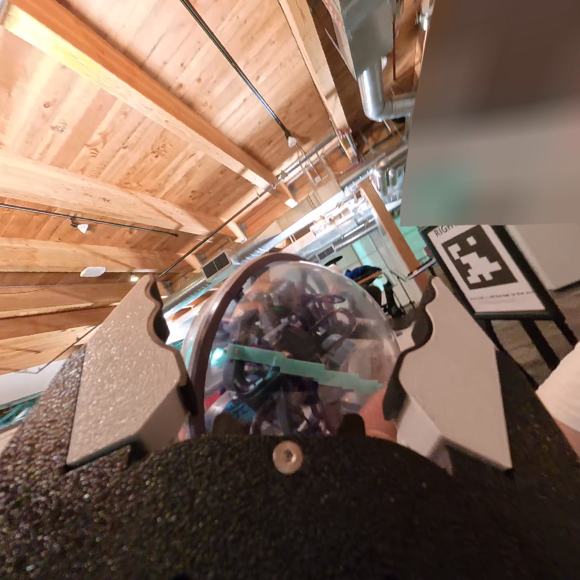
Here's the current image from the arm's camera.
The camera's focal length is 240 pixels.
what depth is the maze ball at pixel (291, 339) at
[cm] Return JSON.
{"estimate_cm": 14.3}
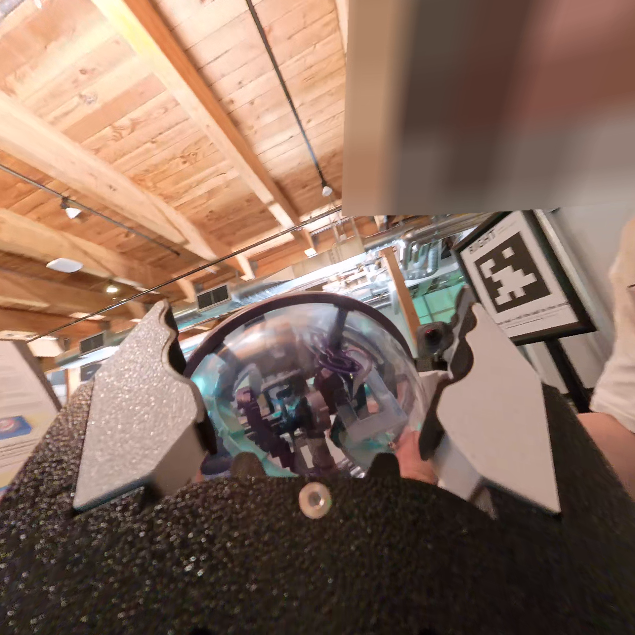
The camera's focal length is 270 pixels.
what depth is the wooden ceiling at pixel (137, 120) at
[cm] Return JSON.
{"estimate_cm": 228.9}
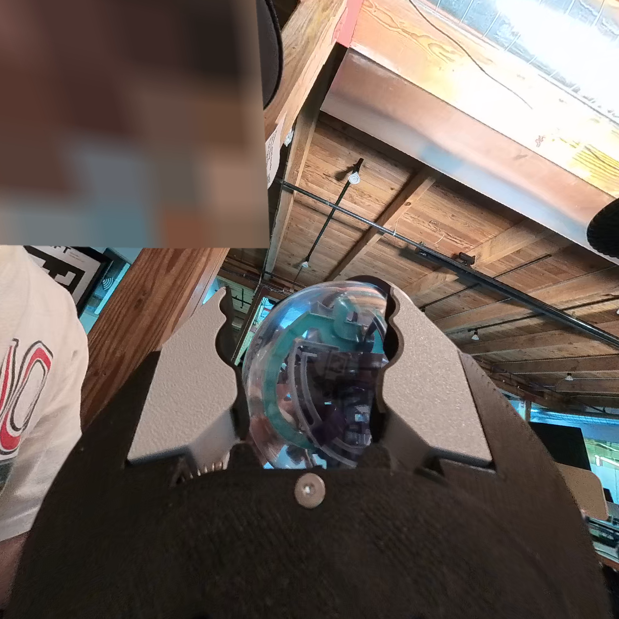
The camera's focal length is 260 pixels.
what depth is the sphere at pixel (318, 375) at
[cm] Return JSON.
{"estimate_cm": 14.0}
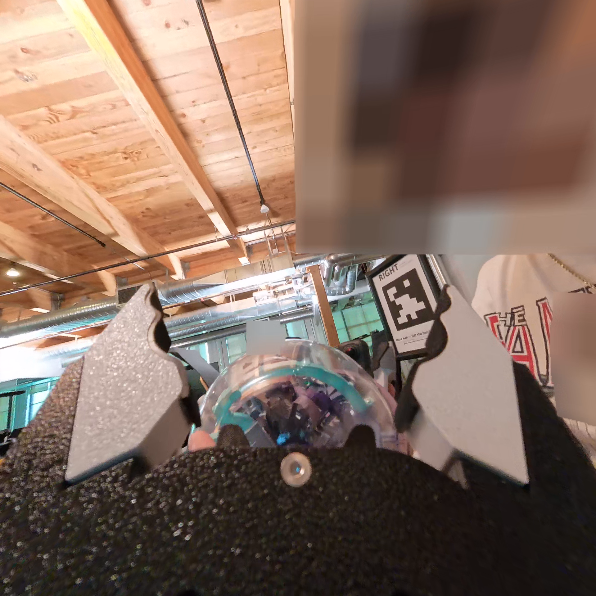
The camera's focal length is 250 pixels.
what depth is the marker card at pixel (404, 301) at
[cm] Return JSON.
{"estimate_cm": 75.0}
